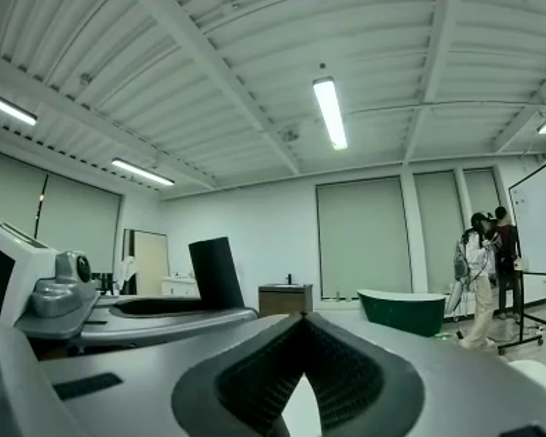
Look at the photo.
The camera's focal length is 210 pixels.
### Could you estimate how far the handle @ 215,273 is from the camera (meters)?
0.177 m

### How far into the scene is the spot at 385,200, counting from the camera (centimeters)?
501.6 cm

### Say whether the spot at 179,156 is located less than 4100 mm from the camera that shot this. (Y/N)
N

